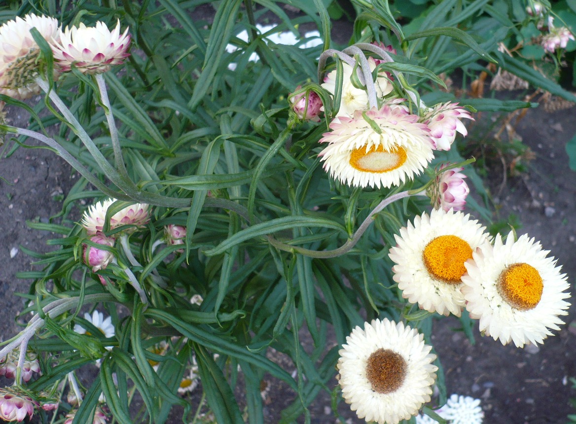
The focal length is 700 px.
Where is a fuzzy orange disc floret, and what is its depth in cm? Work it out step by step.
Position in the image: (447, 258)
Opposite edges: (441, 280), (453, 235)
Span in the image = sqrt((453 - 441)^2 + (280 - 235)^2) = 47 px
True span ≈ 2.4 cm
Distance from the camera = focal length * true span / span in the image = 700 * 2.4 / 47 = 35.7 cm
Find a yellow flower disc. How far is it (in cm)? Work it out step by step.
Position in the image: (377, 159)
Opposite edges: (349, 160), (407, 157)
Span in the image = sqrt((407 - 349)^2 + (160 - 157)^2) = 58 px
True span ≈ 3.0 cm
Distance from the camera = focal length * true span / span in the image = 700 * 3.0 / 58 = 36.2 cm
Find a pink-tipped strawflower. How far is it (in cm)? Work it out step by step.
Position in the image: (377, 147)
Opposite edges: (318, 154), (429, 142)
Span in the image = sqrt((429 - 318)^2 + (154 - 142)^2) = 112 px
True span ≈ 5.7 cm
Distance from the camera = focal length * true span / span in the image = 700 * 5.7 / 112 = 35.6 cm
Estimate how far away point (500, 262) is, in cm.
35.9
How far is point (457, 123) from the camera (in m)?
0.358
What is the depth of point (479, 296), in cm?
35.4
